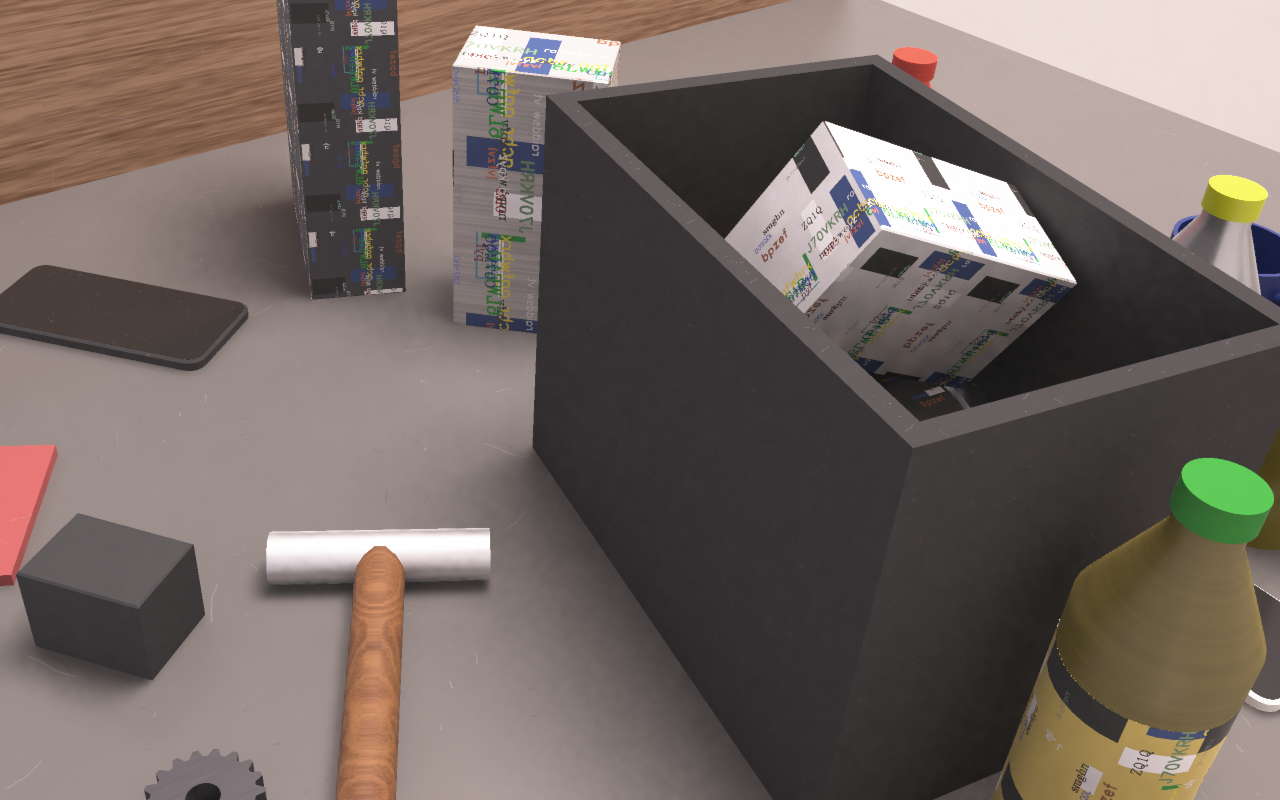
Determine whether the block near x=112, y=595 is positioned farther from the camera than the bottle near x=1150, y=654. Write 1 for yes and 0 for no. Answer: 1
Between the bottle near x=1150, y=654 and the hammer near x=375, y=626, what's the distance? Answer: 33.9 centimeters.
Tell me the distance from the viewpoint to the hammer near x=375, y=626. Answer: 60.4 centimeters.
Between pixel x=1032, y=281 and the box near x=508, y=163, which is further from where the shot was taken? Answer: The box near x=508, y=163.
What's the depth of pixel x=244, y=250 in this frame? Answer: 91.9 centimeters.
